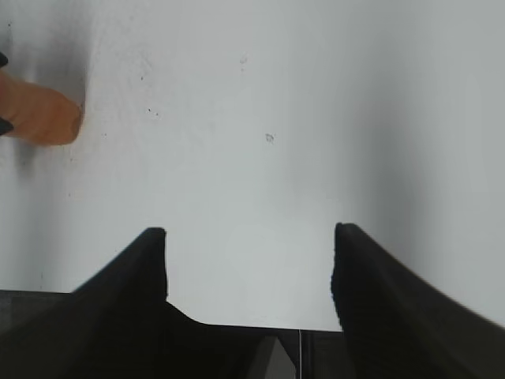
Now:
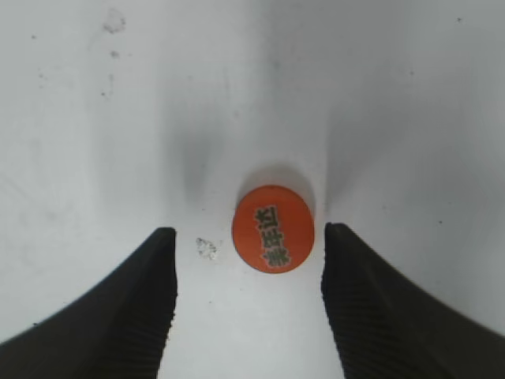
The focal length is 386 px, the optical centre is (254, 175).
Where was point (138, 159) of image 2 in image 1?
[246, 106]
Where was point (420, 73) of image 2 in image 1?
[343, 74]
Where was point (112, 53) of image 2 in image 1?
[241, 70]
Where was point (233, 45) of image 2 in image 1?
[281, 67]
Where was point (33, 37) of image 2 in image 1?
[216, 66]
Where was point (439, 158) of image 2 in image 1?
[352, 102]
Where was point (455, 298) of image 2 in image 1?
[363, 156]
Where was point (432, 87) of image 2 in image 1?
[347, 78]
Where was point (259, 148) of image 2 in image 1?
[289, 100]
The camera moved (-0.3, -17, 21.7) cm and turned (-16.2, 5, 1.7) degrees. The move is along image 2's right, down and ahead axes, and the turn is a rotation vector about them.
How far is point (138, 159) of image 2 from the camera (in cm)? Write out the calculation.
Match in image 1: (246, 106)
Lens distortion: small
With the camera's turn undone = (246, 106) rotated by (16.2, -5, -1.7) degrees = (205, -16)
Shift in y = -16 - 159 = -175 px
Pixels from centre = -16 - 175 = -191 px
Depth = (focal length × move down - pixels from centre × move ahead) / shift = (386 × (-17) - (-191) × 21.7) / (-175) = (-6562 - (-4144.7)) / (-175) = -2417.3 / (-175) = 13.8 cm
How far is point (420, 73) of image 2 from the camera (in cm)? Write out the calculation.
Match in image 1: (343, 74)
Lens distortion: small
With the camera's turn undone = (343, 74) rotated by (16.2, -5, -1.7) degrees = (312, -55)
Shift in y = -55 - 73 = -128 px
Pixels from centre = -55 - 175 = -230 px
Depth = (focal length × move down - pixels from centre × move ahead) / shift = (386 × (-17) - (-230) × 21.7) / (-128) = (-6562 - (-4991)) / (-128) = -1571 / (-128) = 12.3 cm
